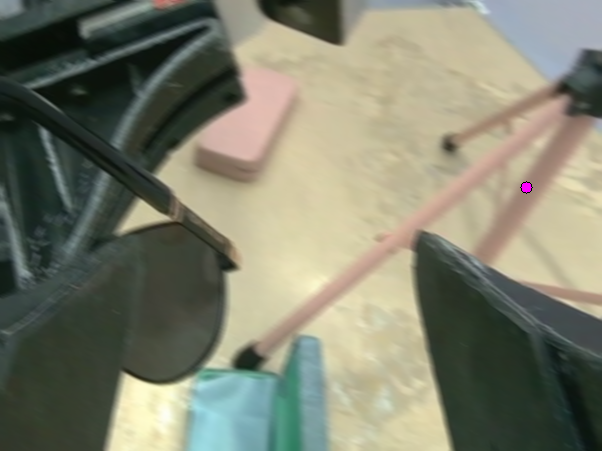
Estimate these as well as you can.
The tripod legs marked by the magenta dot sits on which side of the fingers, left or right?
right
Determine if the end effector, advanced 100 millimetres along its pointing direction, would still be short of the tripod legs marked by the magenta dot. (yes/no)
yes
